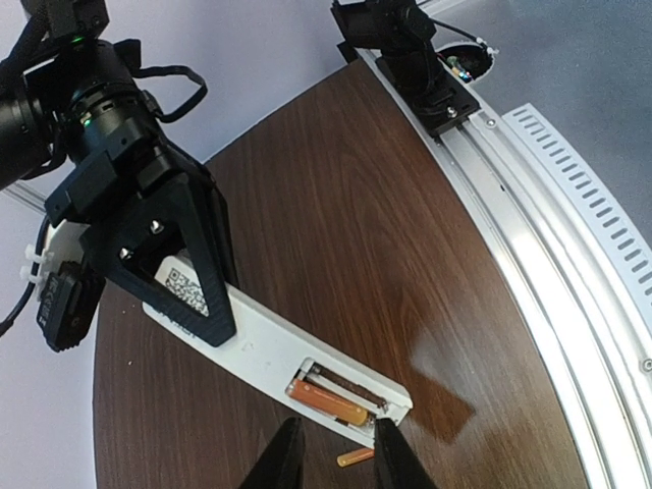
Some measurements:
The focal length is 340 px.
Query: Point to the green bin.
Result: No green bin visible
Query: Point to a white remote control, then give the depth in centimeters.
Result: (x=256, y=347), 16 centimeters
